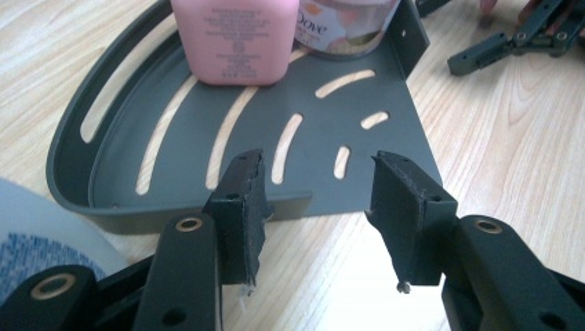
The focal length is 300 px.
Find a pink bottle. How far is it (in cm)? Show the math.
Position in the image: (236, 32)
Opposite edges: (182, 42), (291, 42)
Size in pixels = 291 - 182 = 109 px
True size ≈ 6.4 cm
Depth = focal length × true size / size in pixels = 300 × 6.4 / 109 = 17.6 cm
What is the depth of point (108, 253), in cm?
11.7
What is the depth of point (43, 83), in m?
0.20
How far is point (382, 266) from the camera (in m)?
0.18
